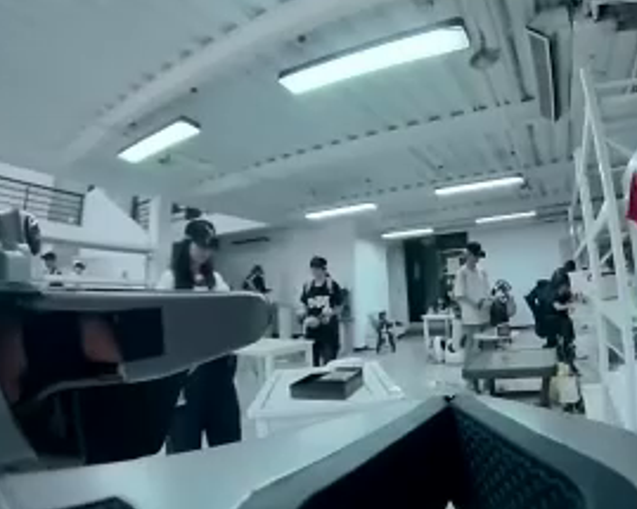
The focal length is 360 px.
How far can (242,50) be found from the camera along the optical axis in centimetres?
211.1

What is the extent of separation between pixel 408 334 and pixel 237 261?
2.415m

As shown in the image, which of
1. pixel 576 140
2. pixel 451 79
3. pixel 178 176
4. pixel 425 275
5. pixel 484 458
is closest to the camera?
pixel 484 458

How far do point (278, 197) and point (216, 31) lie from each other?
2.419 m

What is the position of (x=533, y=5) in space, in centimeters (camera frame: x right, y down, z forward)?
(120.8, -155.3, 159.9)

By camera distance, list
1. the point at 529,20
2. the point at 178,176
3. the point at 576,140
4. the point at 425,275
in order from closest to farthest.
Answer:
1. the point at 529,20
2. the point at 576,140
3. the point at 425,275
4. the point at 178,176

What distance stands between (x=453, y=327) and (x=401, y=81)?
2539 millimetres

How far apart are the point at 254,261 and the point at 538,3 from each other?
4214 millimetres

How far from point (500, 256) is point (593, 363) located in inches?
78.87

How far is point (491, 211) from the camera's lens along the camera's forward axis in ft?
12.187

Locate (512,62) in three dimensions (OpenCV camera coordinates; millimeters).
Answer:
(1384, -1478, 2190)

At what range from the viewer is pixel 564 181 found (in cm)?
319.8

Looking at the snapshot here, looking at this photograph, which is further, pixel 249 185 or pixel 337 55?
pixel 249 185

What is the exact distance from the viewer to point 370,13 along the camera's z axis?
1.944 metres

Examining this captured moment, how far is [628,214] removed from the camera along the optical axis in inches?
27.75

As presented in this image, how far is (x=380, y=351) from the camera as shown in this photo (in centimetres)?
404.2

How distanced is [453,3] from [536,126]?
1.856 metres

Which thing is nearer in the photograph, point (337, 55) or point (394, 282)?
point (337, 55)

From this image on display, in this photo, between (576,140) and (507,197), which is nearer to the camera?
(576,140)

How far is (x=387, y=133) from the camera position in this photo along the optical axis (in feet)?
11.220

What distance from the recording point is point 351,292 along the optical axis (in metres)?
4.071

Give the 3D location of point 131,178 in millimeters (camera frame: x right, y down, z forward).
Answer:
(-2328, -859, 4478)

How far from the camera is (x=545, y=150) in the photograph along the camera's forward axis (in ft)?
10.602
